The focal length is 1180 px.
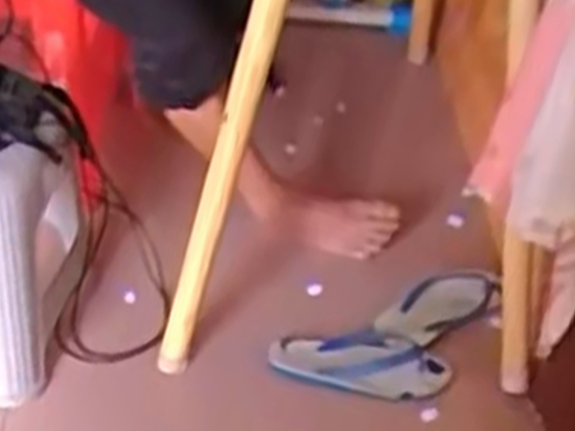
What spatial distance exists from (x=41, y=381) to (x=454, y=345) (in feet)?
1.815

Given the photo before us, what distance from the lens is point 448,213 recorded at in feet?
6.164

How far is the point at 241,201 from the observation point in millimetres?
1774

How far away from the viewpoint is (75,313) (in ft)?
5.154

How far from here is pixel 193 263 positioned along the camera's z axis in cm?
146.4

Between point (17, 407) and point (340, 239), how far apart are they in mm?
546

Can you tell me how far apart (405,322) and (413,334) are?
30 mm

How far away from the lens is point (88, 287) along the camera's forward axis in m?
1.568

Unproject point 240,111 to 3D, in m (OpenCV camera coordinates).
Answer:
(-0.055, -0.121, 1.396)

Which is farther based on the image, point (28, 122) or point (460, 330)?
point (460, 330)

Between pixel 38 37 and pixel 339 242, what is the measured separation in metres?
0.510

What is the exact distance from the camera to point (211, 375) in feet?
5.070

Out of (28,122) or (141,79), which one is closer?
(28,122)

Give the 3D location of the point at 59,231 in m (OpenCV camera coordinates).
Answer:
(-0.306, 0.021, 1.583)

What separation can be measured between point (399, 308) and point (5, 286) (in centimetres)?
58.4

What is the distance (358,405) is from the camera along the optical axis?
1543mm

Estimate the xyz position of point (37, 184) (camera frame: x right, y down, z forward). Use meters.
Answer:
(-0.290, -0.036, 1.366)

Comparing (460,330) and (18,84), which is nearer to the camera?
(18,84)

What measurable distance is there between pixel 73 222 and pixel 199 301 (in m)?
0.223

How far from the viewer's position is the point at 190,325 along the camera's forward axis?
151.0 cm

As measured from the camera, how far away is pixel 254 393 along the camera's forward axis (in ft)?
5.075
